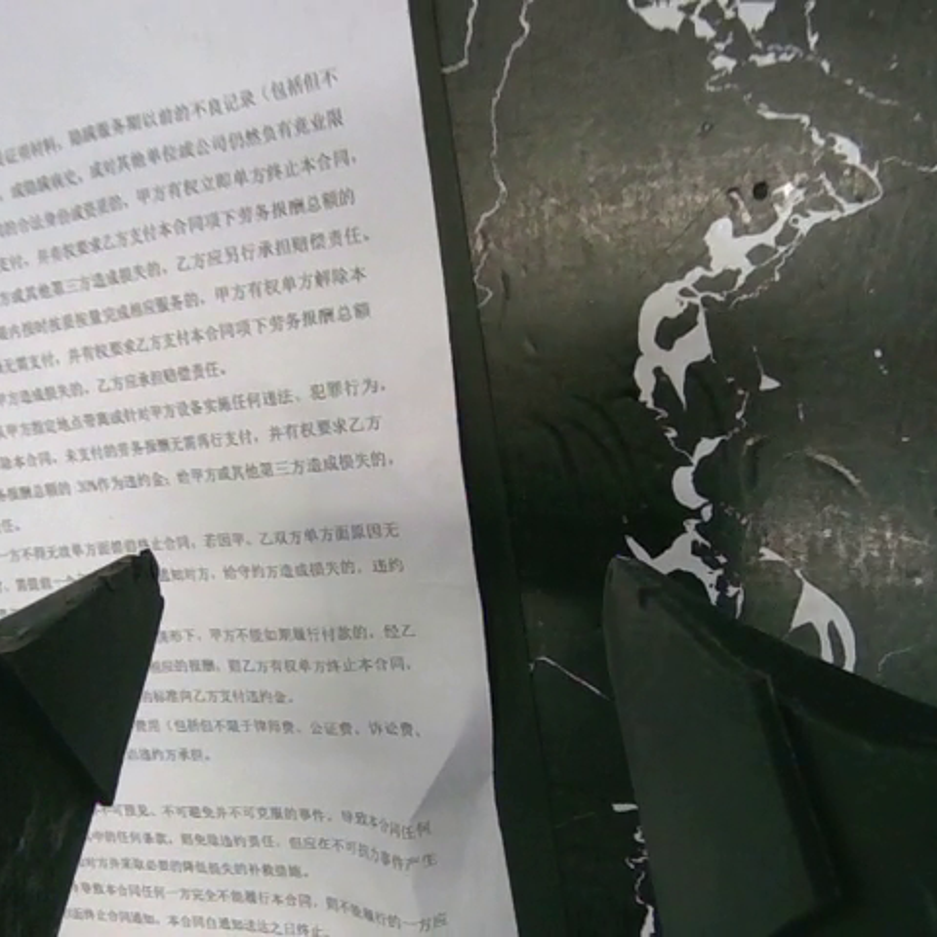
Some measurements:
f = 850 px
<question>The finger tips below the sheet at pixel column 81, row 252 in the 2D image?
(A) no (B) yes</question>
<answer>B</answer>
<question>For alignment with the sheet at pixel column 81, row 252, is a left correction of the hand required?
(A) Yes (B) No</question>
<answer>A</answer>
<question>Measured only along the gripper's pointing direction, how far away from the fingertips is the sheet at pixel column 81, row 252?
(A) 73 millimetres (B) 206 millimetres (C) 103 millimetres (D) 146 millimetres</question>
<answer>C</answer>
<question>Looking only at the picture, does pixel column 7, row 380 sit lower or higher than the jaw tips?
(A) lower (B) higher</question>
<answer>B</answer>
